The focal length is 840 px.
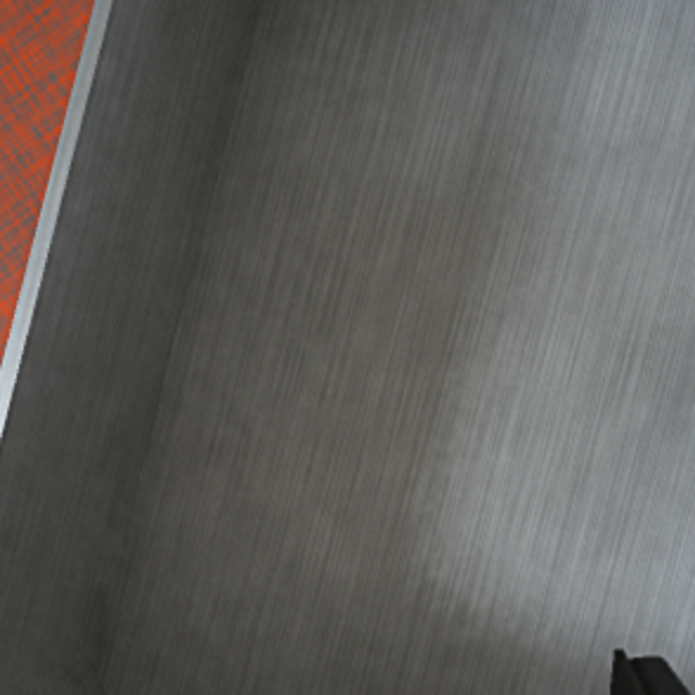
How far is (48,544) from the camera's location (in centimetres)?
17.8

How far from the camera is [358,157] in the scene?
8.93 inches

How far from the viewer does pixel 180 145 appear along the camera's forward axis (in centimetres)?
19.9

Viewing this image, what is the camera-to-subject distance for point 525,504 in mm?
215

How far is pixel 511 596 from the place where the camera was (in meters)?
0.214

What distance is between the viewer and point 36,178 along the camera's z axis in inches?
9.37

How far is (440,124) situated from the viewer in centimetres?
22.5
